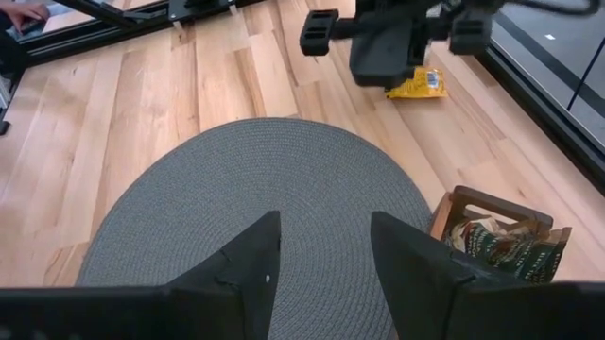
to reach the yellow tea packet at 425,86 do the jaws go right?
yes
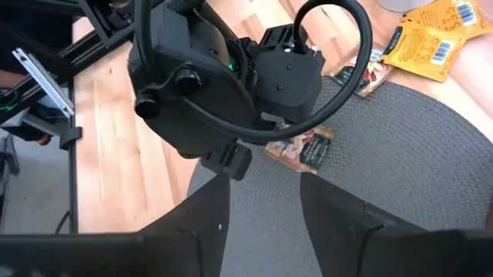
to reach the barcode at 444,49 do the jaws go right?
yes
